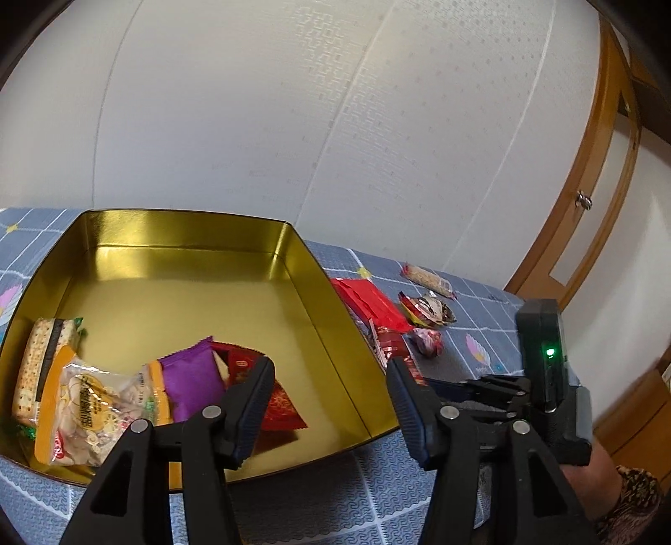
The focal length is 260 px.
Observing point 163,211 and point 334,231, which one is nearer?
point 163,211

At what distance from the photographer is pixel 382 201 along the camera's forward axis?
45.3 cm

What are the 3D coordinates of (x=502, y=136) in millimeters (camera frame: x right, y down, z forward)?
(381, -340, 400)

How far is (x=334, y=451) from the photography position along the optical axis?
0.532 feet

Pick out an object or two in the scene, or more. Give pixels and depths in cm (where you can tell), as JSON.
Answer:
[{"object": "clear orange-edged bag", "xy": [92, 411]}, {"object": "cracker pack", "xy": [42, 361]}, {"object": "purple packet", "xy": [191, 382], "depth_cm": 13.7}]

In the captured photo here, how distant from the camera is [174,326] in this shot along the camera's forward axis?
0.19 meters

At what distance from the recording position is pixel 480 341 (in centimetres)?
37.1

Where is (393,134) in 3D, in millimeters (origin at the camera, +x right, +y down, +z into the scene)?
(107, -263, 373)

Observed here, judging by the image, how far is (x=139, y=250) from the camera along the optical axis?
0.24 meters

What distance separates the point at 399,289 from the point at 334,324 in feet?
0.66

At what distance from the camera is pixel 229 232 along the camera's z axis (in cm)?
29.3

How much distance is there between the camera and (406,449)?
0.18 m

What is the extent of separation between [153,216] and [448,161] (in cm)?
50.4

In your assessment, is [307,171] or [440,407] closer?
[440,407]

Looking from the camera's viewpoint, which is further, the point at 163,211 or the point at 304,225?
the point at 304,225

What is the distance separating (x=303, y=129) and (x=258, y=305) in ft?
0.90

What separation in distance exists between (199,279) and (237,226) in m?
0.08

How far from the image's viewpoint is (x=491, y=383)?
187 millimetres
